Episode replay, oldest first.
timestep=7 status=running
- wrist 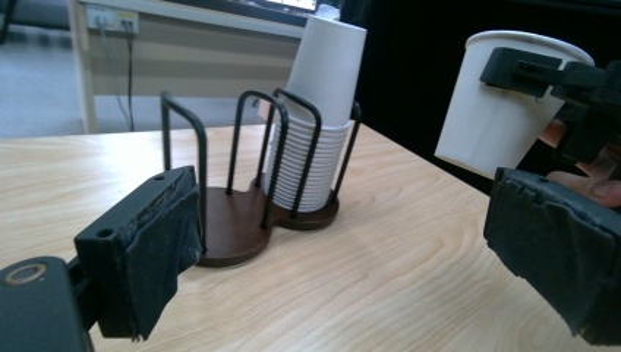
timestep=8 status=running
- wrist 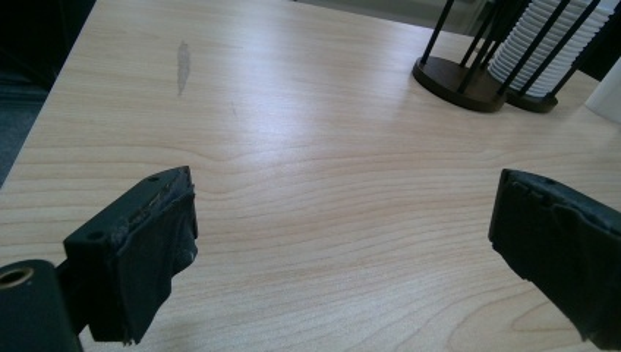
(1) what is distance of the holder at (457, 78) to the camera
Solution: approx. 0.354 metres
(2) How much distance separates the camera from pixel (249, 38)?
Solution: approx. 0.317 metres
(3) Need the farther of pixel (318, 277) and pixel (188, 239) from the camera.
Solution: pixel (318, 277)
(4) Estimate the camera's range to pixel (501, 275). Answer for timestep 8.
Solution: approx. 0.168 metres
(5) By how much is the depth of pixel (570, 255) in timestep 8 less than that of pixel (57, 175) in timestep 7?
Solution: 0.251 metres
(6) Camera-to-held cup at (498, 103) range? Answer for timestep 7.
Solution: approx. 0.209 metres
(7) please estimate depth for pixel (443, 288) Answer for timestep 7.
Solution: approx. 0.307 metres
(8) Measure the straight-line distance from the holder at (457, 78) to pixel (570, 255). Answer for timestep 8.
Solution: approx. 0.331 metres
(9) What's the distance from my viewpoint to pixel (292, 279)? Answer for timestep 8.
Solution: approx. 0.135 metres
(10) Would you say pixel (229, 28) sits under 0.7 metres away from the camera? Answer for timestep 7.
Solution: nope
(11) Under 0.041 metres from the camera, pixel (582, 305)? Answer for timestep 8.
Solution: nope
